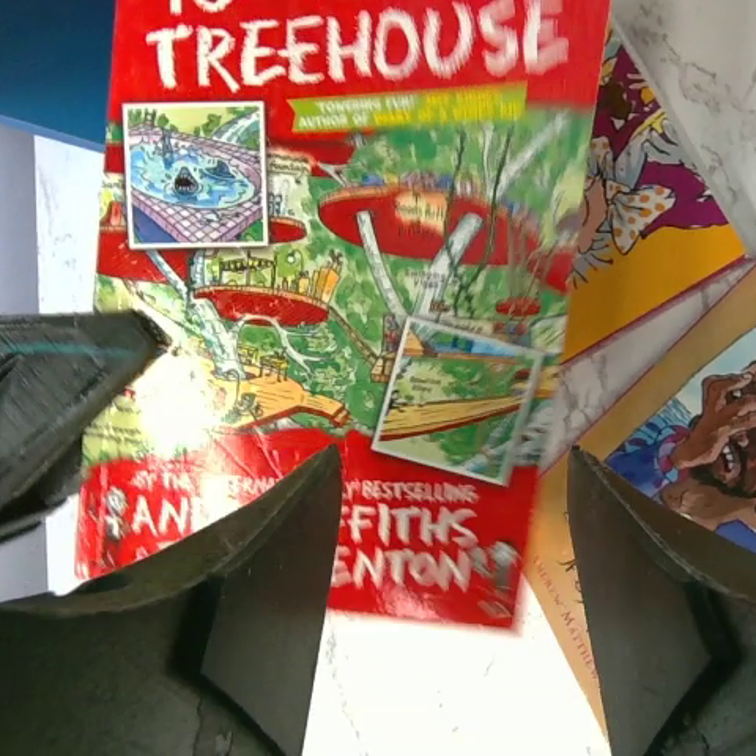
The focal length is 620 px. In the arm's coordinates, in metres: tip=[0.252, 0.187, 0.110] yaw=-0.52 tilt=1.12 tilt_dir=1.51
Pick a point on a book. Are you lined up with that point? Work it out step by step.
Book: at (344, 189)
Spot straight below the gripper: (497, 462)
Error right in the picture ≈ -0.024 m
Error up in the picture ≈ 0.069 m
Picture right, in the arm's axes = (cos(yaw), sin(yaw)) = (cos(-0.52), sin(-0.52)) = (0.868, -0.497)
Picture up, in the arm's axes = (-sin(yaw), cos(yaw)) = (0.497, 0.868)
Move = error right × picture right + error up × picture up = -0.024 × (0.868, -0.497) + 0.069 × (0.497, 0.868) = (0.013, 0.072) m
Goal = tip + move = (0.252, 0.187) + (0.013, 0.072) = (0.265, 0.259) m
Length of the move = √(0.013² + 0.072²) = 0.073 m
Lined up (within 0.02 m)? 0.073 ≥ 0.02, so no
